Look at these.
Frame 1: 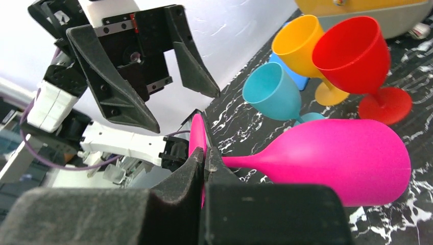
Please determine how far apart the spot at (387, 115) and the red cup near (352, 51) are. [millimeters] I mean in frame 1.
around 125 mm
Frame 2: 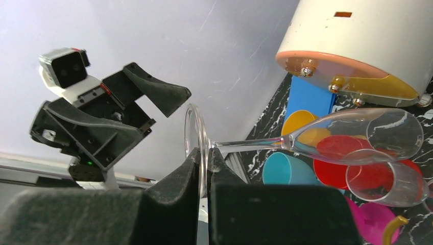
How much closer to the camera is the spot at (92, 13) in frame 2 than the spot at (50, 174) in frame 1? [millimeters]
1724 mm
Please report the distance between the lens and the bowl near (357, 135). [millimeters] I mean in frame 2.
around 187 mm
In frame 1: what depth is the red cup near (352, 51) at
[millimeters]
around 327 mm
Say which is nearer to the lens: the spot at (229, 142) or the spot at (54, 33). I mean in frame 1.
the spot at (54, 33)
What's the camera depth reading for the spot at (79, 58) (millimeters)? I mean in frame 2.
around 297 mm
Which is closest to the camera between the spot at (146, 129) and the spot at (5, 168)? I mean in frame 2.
the spot at (146, 129)
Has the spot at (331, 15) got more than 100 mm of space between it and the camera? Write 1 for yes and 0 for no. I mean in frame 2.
1
